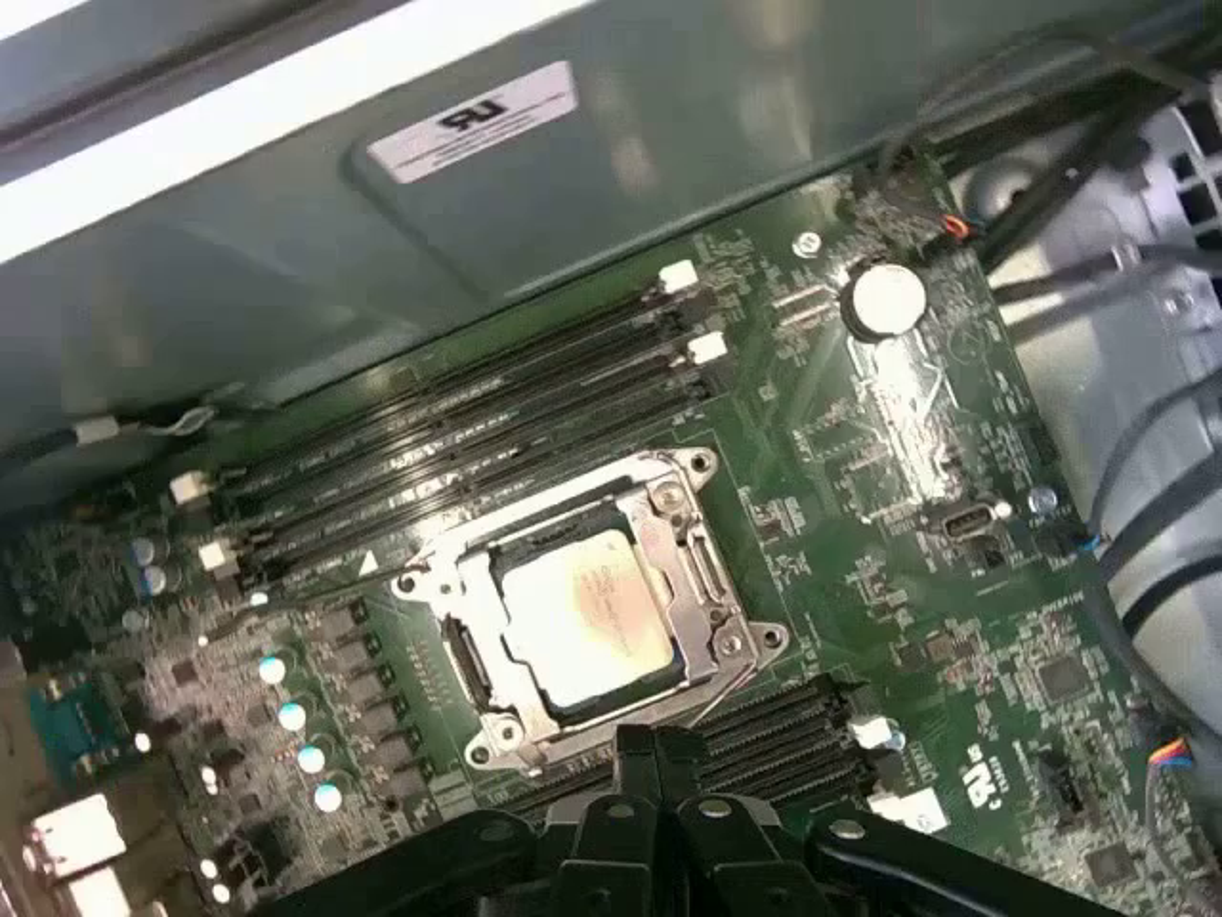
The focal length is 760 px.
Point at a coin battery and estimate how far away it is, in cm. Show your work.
Location: (883, 298)
Edge pixels: (853, 334), (914, 274)
Size in pixels = √((914 − 853)² + (334 − 274)²) = 86 px
True size ≈ 2.3 cm
Distance = focal length × true size / size in pixels = 760 × 2.3 / 86 = 20.3 cm
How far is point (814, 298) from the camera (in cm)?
22.1
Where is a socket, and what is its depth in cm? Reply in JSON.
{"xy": [554, 512], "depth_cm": 22.4}
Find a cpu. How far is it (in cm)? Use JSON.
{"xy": [589, 621], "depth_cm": 21.9}
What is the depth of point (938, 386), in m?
0.221
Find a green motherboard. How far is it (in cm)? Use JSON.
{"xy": [898, 478], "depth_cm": 22.3}
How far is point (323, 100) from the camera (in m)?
0.092
